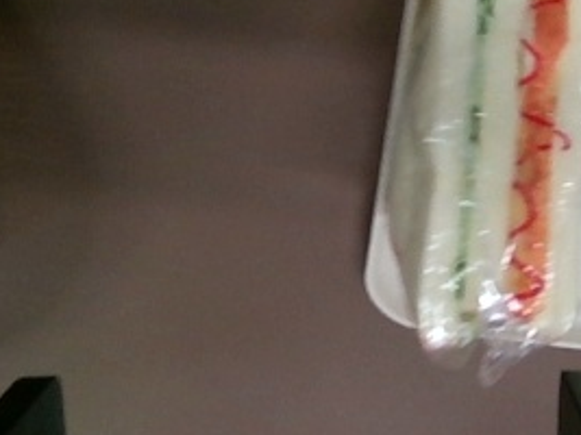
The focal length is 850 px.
**what is distance of the sandwich located at (501, 127) to the camera**
~25.0 cm

**Identify whichever of pixel (88, 3) and pixel (214, 379) lies farther from the camera.**
pixel (214, 379)

**Please identify which of pixel (453, 16) and pixel (72, 355) is nearest the camera.**
pixel (453, 16)

